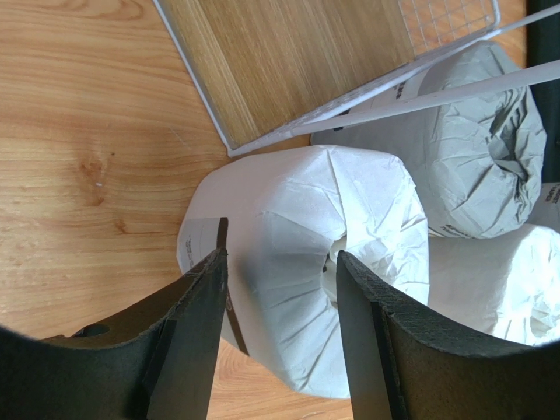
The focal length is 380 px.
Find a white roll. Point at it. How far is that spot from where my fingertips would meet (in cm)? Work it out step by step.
Where the fingertips would meet: pixel (281, 261), depth: about 14.9 cm
White roll: pixel (318, 200), depth: about 14.7 cm
Forward = object depth - fingertip depth = 14.7 - 14.9 = -0.2 cm
Right of the fingertips: about 1.4 cm
Down from the fingertips: about -2.4 cm
Straight-line distance = sqrt(forward^2 + right^2 + down^2) = sqrt((-0.2)^2 + 1.4^2 + (-2.4)^2) = 2.8 cm
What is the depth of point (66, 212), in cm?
20.1
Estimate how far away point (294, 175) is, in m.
0.146
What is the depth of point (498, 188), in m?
0.199
